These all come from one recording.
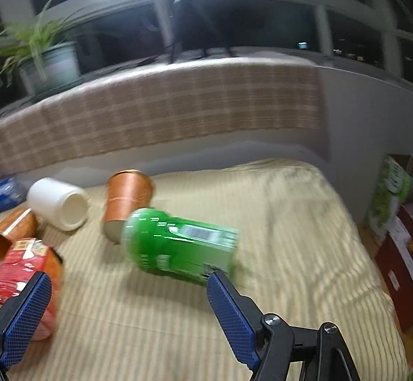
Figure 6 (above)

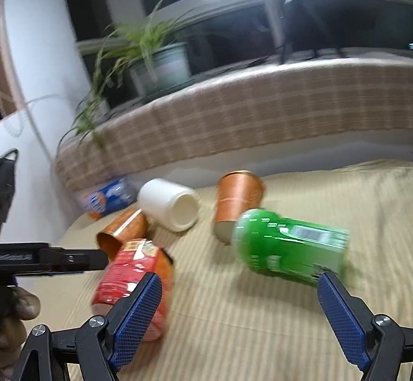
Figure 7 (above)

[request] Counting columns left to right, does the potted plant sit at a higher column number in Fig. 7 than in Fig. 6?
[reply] yes
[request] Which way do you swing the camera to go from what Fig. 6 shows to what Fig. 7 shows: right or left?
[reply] left
